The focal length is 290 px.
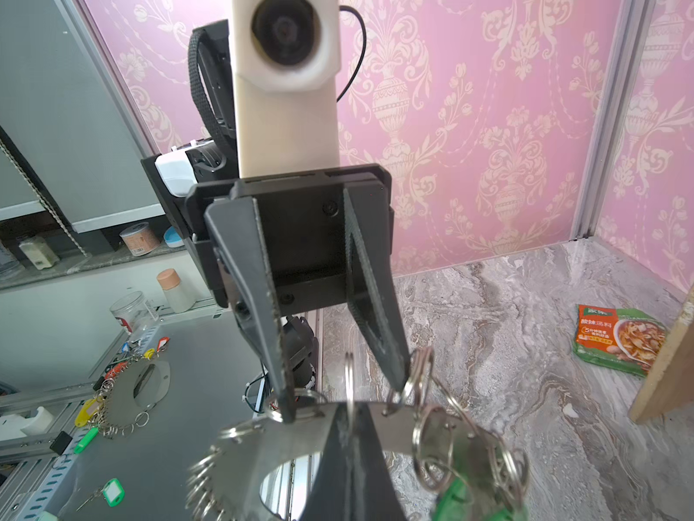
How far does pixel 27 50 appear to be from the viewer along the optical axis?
1.916ft

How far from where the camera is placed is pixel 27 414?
661 millimetres

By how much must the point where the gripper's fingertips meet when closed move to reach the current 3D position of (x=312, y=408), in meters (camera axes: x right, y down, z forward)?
(-0.012, 0.001, 0.010)

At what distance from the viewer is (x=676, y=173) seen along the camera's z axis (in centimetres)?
55.4

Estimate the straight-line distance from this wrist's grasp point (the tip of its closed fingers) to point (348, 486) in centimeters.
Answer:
3.1

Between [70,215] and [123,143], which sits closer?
[123,143]

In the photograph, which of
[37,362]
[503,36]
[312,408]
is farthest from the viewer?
[37,362]

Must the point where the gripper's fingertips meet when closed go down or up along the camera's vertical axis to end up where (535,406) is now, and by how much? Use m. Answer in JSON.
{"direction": "down", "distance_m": 0.166}

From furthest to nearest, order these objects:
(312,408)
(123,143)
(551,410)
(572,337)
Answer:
(123,143) > (572,337) > (551,410) > (312,408)

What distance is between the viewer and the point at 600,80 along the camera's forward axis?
62.2 cm

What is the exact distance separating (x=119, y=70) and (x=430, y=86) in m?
0.633

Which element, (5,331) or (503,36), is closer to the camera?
(503,36)

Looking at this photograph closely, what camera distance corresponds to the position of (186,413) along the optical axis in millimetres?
586

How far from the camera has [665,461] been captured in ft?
1.234

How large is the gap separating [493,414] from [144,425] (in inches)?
25.22

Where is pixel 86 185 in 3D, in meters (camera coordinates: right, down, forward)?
(-0.646, -0.175, 0.731)

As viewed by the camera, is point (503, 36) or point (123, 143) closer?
point (503, 36)

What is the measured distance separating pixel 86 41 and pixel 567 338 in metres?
1.028

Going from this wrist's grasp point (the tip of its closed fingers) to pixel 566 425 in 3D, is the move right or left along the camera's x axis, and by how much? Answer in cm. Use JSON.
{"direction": "right", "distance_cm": 32.3}

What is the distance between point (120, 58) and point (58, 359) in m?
1.008

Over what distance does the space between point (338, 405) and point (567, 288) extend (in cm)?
72.3

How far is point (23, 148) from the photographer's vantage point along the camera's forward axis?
68.2 centimetres

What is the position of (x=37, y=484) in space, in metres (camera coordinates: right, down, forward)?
(-0.549, 0.371, 0.535)

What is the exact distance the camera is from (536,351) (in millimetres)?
533

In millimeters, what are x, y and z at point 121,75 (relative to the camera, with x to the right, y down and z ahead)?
(-453, -348, 585)

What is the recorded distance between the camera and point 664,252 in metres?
0.605

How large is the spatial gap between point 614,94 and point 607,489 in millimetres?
704
